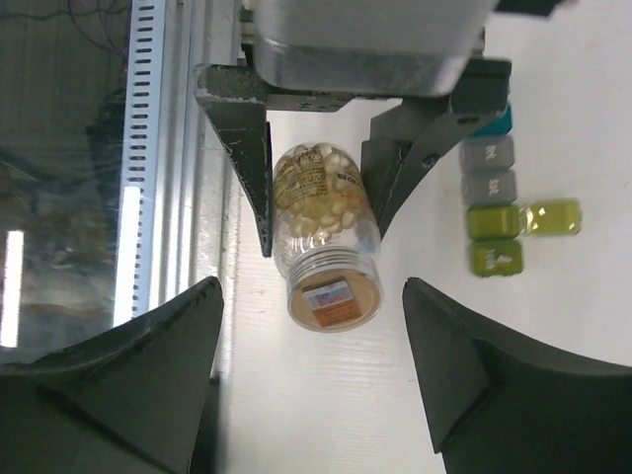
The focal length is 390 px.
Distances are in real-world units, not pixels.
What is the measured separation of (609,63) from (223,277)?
0.389 m

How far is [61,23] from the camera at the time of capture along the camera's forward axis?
40.5 centimetres

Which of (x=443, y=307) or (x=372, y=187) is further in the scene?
(x=372, y=187)

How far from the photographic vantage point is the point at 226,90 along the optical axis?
0.369 feet

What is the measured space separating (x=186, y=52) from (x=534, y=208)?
1.166 feet

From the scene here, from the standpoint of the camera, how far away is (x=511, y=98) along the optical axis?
33.4cm

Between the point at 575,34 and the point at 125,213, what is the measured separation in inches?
17.57

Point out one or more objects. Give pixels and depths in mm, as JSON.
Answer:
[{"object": "containers", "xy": [491, 197], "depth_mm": 312}]

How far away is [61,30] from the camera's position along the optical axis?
0.405m

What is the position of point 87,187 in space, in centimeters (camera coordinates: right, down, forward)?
(-23.8, -5.4, 39.4)

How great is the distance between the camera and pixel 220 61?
14.84 inches

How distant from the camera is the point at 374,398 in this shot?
1.137 feet

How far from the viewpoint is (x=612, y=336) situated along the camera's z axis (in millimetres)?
319

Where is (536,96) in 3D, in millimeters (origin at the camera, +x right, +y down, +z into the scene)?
(191, -125, 331)

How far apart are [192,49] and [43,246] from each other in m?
0.256

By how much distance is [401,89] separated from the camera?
3.03 inches

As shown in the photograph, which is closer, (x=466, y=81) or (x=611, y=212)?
(x=466, y=81)

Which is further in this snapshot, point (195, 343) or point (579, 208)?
point (579, 208)
